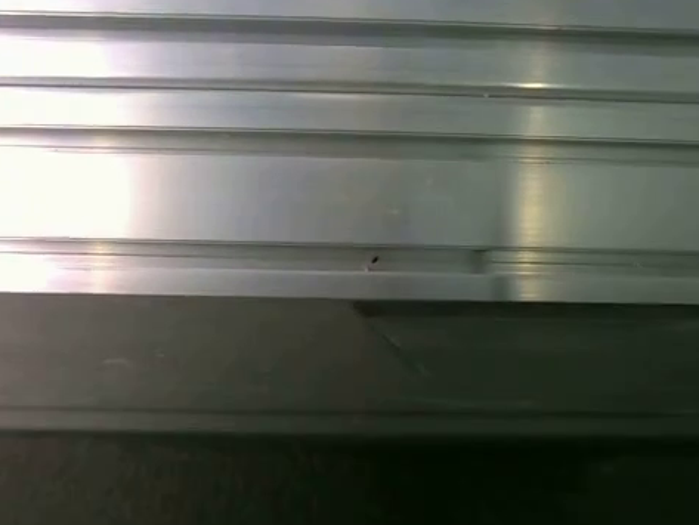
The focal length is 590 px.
Find the real distance, not the image one, between the spot at (256, 259) and the spot at (625, 79). I need it in m. No need to be exact. Number only.
Answer: 0.15
How far back from the lens is the spot at (516, 187)? I need it in m. No need to be exact. Number only.
Answer: 0.23
I'd like the distance from the camera to the spot at (256, 259). I need it in m. No need to be exact. Number only.
Answer: 0.23
From this vantage point, how far off is the spot at (448, 197)? I need it in m. No need to be exact. Number only.
Answer: 0.23
